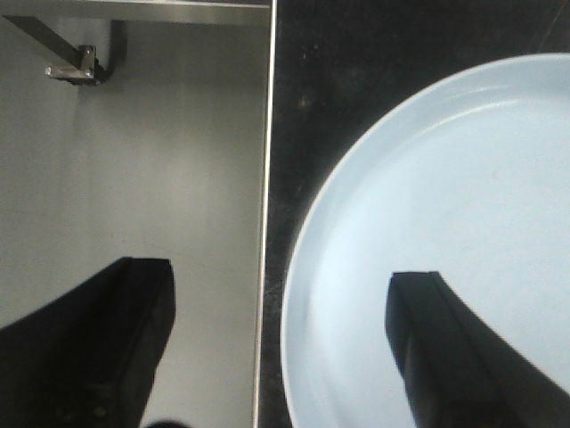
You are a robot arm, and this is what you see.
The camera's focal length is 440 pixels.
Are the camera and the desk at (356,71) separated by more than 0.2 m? Nope.
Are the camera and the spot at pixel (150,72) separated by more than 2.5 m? Nope.
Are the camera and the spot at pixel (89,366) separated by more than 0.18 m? Nope.
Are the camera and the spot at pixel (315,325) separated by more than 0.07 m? Yep.
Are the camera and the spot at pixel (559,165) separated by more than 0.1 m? Yep.
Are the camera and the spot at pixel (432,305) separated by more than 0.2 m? Nope.
